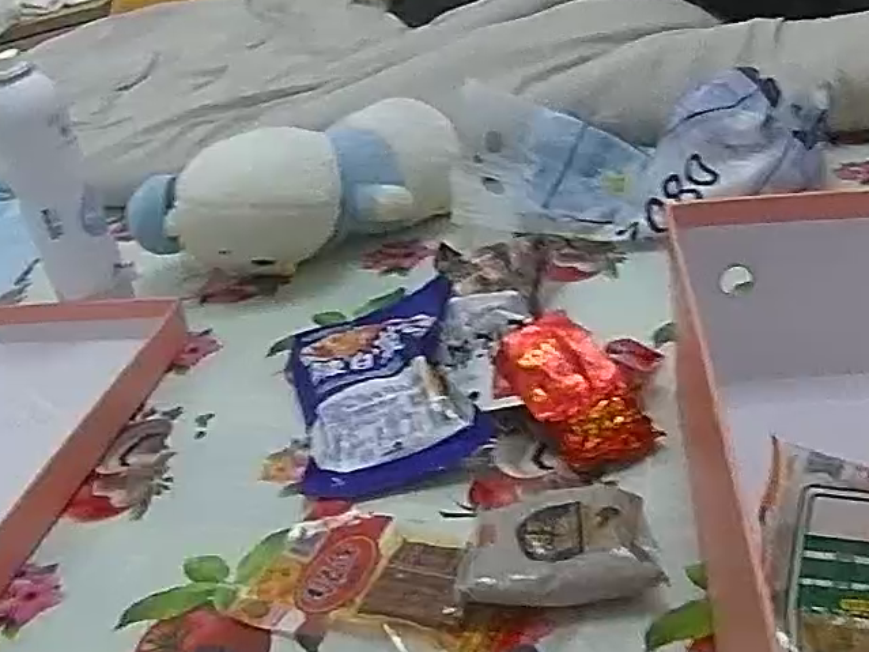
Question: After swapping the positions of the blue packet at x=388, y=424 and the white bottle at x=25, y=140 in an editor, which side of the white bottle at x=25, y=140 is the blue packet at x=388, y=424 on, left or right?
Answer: left

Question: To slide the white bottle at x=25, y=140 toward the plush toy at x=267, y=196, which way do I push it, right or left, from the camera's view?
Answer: right

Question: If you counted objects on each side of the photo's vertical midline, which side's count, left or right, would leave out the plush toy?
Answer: right

